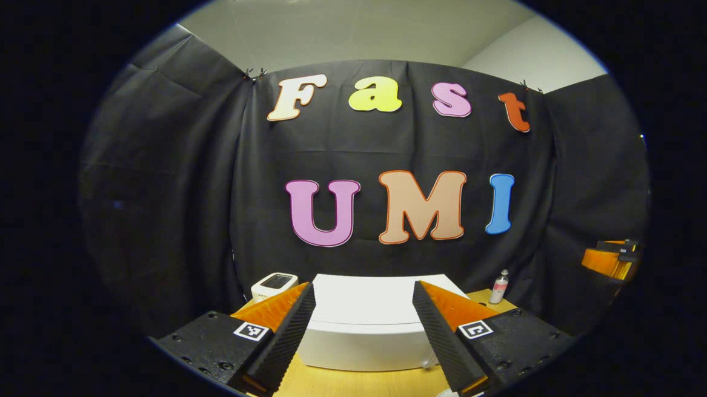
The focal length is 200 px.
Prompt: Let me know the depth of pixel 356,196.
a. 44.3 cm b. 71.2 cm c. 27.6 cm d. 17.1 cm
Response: b.

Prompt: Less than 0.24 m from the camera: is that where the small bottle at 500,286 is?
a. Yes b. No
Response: b.

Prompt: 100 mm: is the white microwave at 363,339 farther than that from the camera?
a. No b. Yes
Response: b.

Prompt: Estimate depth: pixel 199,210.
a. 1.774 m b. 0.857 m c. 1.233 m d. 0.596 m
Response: d.

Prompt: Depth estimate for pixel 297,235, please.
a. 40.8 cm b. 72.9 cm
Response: b.

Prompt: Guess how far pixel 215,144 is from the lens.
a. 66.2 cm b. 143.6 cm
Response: a.

